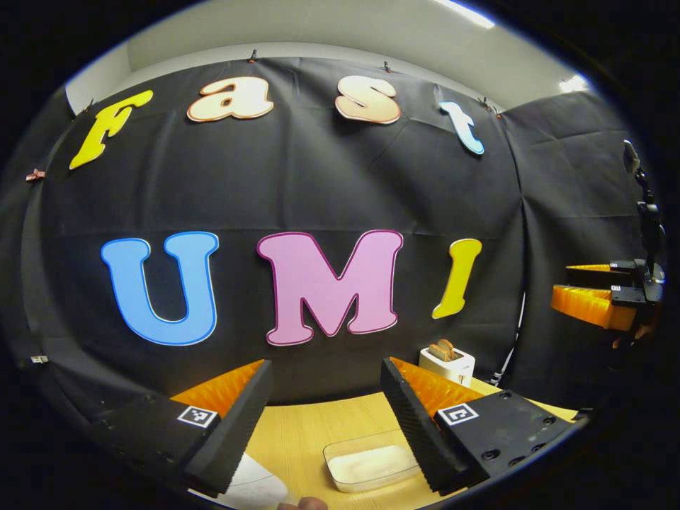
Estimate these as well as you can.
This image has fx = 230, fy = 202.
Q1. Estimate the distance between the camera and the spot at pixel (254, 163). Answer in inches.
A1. 17.6 inches

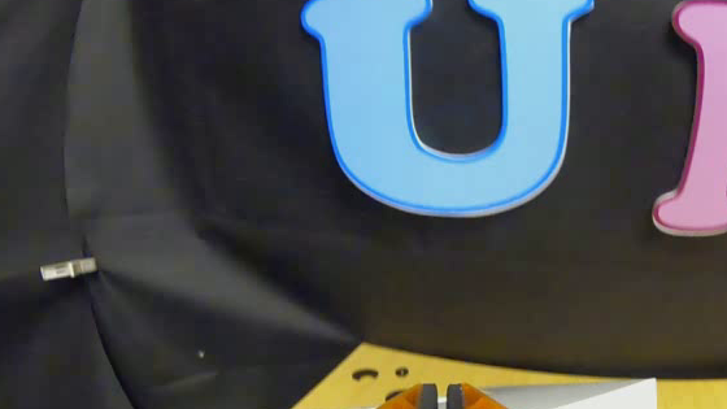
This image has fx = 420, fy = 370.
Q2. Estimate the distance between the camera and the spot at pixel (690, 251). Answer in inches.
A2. 15.2 inches

